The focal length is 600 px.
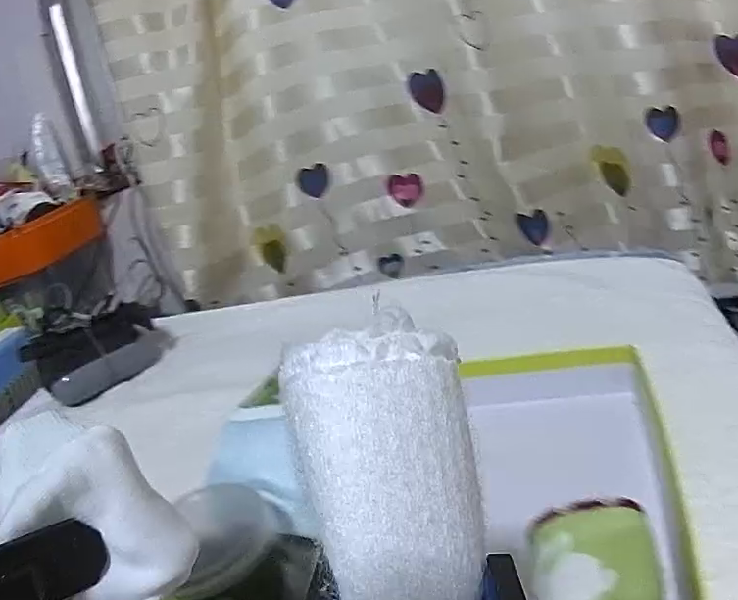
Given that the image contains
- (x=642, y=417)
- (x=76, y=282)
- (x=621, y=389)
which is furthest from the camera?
(x=76, y=282)

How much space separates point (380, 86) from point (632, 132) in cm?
33.4

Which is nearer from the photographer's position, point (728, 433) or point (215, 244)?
point (728, 433)

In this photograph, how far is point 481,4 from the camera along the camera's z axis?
0.675 metres

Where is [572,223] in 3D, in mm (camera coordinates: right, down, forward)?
(265, -109, 766)

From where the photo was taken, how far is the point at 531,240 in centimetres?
76.1

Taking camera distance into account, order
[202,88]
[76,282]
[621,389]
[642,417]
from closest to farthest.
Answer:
[642,417], [621,389], [202,88], [76,282]

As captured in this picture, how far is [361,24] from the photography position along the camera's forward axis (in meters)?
0.760

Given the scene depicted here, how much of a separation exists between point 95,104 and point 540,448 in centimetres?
100.1

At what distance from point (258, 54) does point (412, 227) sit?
1.054 feet

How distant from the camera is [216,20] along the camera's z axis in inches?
29.61

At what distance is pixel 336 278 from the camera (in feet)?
2.776

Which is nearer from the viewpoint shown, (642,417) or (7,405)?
(642,417)

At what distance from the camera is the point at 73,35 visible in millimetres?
937

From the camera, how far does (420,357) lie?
0.345ft

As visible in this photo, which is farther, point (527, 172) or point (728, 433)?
point (527, 172)

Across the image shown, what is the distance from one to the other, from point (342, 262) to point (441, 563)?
753 millimetres

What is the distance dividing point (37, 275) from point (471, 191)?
68.9 centimetres

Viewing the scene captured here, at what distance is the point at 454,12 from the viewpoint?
671 mm

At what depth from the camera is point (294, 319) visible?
0.645m

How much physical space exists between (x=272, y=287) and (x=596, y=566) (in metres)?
0.705

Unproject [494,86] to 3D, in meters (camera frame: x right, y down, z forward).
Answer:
(0.149, -0.269, 0.708)

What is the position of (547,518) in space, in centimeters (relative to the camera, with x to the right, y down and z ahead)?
(7.4, 8.9, 23.0)
